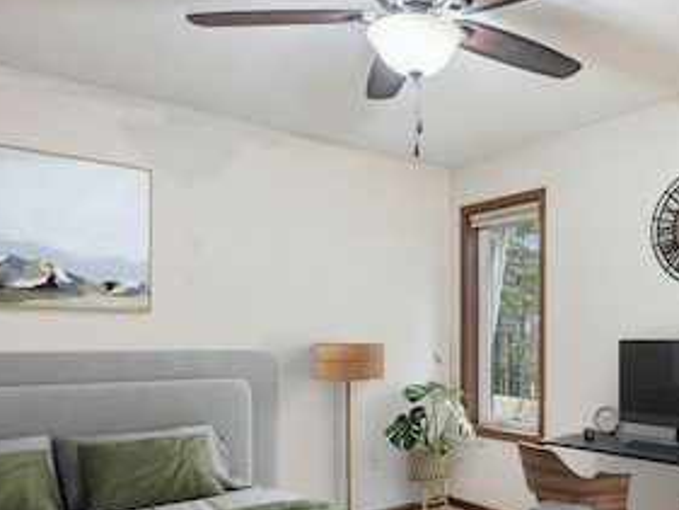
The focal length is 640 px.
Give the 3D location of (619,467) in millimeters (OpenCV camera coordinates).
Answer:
(1730, 1319, 3583)

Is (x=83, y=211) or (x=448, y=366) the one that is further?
(x=448, y=366)

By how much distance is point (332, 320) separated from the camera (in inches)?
188

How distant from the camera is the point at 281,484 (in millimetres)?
4363

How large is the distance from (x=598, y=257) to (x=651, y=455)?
4.72ft

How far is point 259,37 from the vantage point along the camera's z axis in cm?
331

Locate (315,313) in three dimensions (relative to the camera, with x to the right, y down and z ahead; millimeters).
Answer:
(-127, 429, 4711)

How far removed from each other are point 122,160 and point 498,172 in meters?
2.47

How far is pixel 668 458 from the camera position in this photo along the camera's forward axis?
277 cm

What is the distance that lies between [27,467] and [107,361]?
0.92m

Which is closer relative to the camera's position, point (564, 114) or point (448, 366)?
point (564, 114)

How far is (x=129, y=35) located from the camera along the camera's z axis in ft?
11.3

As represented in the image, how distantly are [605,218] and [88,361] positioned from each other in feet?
10.3

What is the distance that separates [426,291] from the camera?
16.9ft

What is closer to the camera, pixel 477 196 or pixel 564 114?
pixel 564 114

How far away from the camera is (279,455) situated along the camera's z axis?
4348 millimetres

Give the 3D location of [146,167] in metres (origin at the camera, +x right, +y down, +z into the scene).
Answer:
(-1.06, -0.48, 4.29)

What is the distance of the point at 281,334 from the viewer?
4.57 m

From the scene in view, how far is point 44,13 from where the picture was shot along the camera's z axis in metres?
3.31

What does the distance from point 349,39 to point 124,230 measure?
181 centimetres

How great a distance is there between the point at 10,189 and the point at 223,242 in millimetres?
1103
